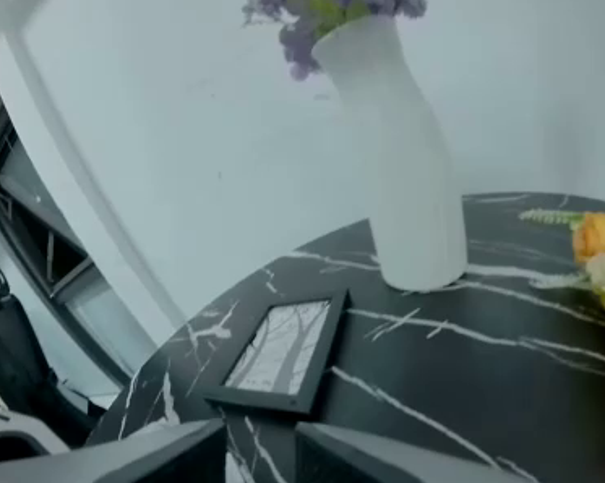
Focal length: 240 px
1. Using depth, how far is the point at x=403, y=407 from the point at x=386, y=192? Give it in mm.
176
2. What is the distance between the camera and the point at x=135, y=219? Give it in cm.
52.3
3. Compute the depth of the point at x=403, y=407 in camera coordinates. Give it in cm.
13.3
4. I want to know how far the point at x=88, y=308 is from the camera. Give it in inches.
40.0
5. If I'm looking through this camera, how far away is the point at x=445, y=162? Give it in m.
0.206
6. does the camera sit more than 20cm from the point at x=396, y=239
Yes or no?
yes
